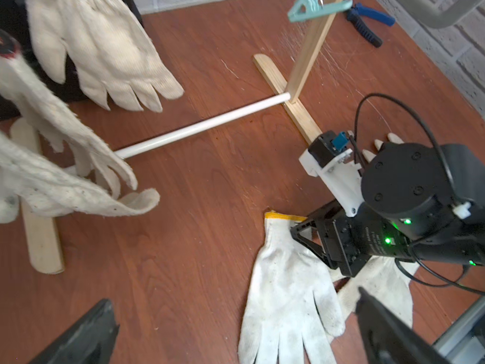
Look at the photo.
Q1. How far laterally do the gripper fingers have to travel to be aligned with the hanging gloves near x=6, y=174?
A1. 18.1 cm left

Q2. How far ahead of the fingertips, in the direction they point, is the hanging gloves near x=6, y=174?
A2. 10.6 cm

